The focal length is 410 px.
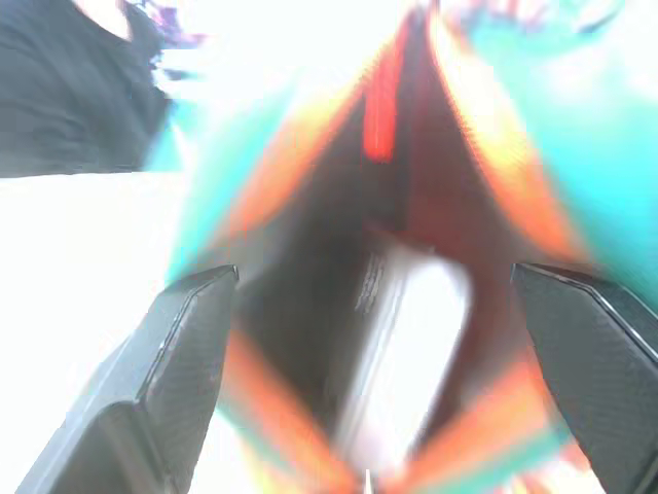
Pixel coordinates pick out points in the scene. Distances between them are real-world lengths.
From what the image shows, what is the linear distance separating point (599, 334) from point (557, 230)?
2.2cm

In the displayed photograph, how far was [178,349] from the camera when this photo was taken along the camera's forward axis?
6.7 centimetres

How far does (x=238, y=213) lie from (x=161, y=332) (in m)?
0.030

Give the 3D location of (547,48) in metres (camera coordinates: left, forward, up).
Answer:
(-0.059, 0.108, 0.054)

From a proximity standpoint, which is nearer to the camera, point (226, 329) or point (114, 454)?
point (114, 454)

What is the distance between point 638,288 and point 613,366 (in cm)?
1.4

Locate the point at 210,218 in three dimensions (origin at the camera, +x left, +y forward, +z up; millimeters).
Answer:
(23, 80, 6)

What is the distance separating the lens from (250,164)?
86 millimetres

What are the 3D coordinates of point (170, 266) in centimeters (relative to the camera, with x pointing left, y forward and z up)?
(3.0, 7.5, -0.3)

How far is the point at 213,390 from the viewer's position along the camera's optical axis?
87mm

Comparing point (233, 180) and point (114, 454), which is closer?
point (114, 454)

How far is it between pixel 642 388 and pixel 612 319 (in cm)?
1.1

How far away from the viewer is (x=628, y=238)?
0.068m

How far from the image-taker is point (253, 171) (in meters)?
0.087

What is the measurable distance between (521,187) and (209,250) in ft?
0.220

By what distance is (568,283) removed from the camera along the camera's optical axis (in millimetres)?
75

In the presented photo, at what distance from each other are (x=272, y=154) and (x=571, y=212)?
61 millimetres

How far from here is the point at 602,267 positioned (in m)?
0.073

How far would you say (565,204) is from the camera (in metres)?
0.078

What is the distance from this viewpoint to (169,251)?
0.242 ft
